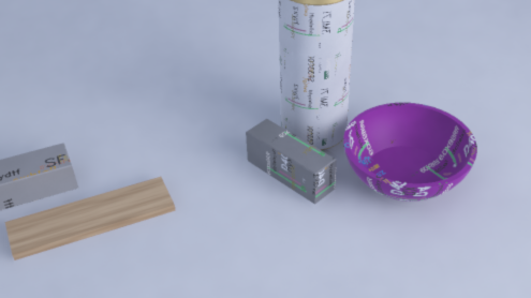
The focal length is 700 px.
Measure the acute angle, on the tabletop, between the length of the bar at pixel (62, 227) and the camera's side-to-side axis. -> 23°
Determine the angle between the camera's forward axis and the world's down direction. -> 50°
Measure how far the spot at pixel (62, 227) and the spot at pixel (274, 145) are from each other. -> 15.9 centimeters
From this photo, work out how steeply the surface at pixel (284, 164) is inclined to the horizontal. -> 90°
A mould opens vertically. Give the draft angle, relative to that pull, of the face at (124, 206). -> 90°
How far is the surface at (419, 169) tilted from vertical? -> 90°
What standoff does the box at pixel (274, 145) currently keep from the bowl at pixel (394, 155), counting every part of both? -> 0.8 centimeters
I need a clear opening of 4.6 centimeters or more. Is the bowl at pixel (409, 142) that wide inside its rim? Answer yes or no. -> yes
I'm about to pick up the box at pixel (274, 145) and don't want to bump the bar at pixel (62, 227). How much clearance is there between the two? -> 6.7 centimeters
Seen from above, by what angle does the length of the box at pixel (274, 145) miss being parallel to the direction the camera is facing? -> 44°
